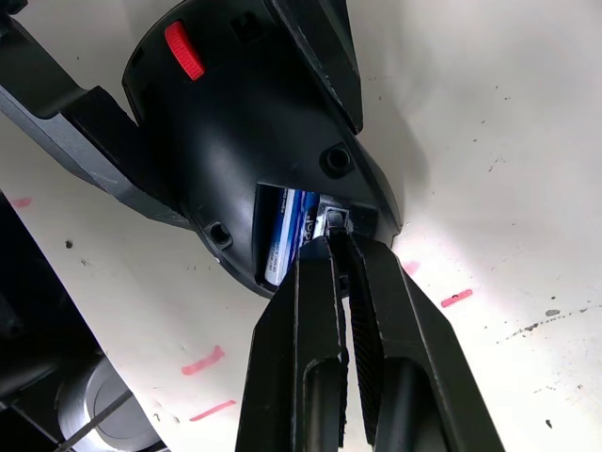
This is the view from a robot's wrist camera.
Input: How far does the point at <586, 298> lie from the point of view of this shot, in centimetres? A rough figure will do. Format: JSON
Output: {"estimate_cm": 12}
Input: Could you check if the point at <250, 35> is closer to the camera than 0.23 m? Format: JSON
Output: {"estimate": true}
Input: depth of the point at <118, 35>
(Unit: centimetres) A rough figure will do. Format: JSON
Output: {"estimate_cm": 13}
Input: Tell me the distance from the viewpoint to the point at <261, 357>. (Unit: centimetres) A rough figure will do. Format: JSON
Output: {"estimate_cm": 6}
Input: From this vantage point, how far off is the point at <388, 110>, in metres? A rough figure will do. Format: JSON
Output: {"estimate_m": 0.12}
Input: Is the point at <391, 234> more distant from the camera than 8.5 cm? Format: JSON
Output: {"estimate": true}
